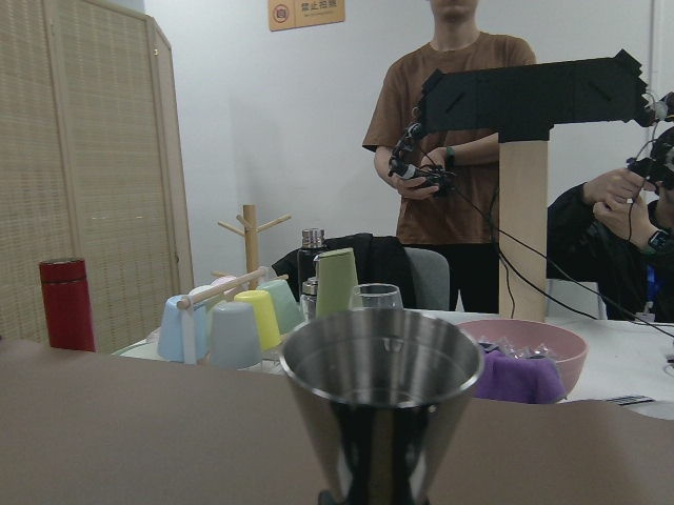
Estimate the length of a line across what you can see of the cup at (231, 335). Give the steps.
Real size ≈ 6.4 cm
Endpoints: (211, 335), (257, 335)
Size in pixels = 257 - 211 = 46 px
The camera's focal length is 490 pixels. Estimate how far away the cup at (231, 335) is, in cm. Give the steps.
Distance = focal length * real size / size in pixels = 490 * 6.4 / 46 = 68.2 cm
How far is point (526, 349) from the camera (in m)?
0.75
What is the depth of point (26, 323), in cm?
136.4
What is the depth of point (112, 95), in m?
1.67
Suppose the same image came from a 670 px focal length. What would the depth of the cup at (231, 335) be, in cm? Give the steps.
Distance = focal length * real size / size in pixels = 670 * 6.4 / 46 = 93.2 cm
